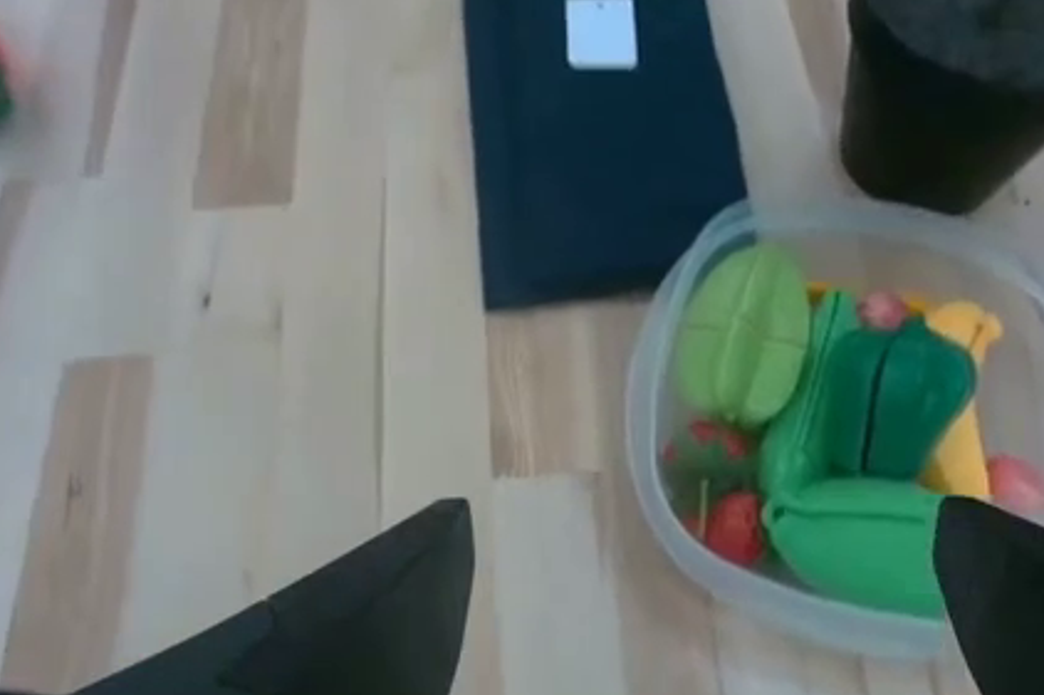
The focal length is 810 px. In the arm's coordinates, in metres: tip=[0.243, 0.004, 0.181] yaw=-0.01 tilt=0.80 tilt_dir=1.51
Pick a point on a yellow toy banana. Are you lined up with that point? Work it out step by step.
Yellow toy banana: pixel (956, 471)
Going straight down, the gripper lands at: (632, 679)
Error right in the image ≈ 0.119 m
Error up in the image ≈ 0.070 m
Image right, in the arm's axes = (cos(yaw), sin(yaw)) = (cos(-0.01), sin(-0.01)) = (1.000, -0.010)
Image up, in the arm's axes = (-sin(yaw), cos(yaw)) = (0.010, 1.000)
Move = error right * image right + error up * image up = 0.119 * (1.000, -0.010) + 0.070 * (0.010, 1.000) = (0.120, 0.069) m
Goal = tip + move = (0.243, 0.004) + (0.120, 0.069) = (0.363, 0.073) m
Distance to move = sqrt(0.120^2 + 0.069^2) = 0.138 m
Lined up (within 0.02 m)? 0.138 >= 0.02, so no
